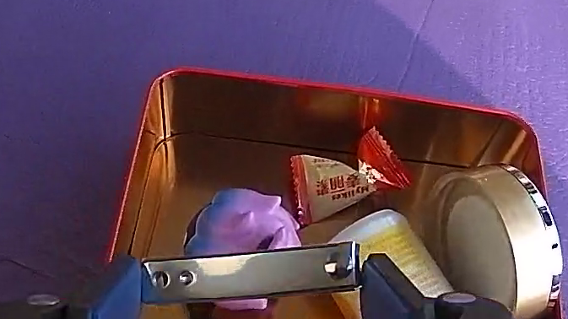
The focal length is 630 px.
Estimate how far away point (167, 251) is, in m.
0.296
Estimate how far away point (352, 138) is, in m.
0.315
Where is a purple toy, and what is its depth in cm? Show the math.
Position in the image: (240, 219)
Edge pixels: (191, 225), (291, 215)
Span in pixels = sqrt((291 - 191)^2 + (225 - 215)^2) = 100 px
Actual span: about 4.1 cm
Distance = focal length * actual span / span in pixels = 630 * 4.1 / 100 = 25.8 cm
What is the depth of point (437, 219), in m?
0.271
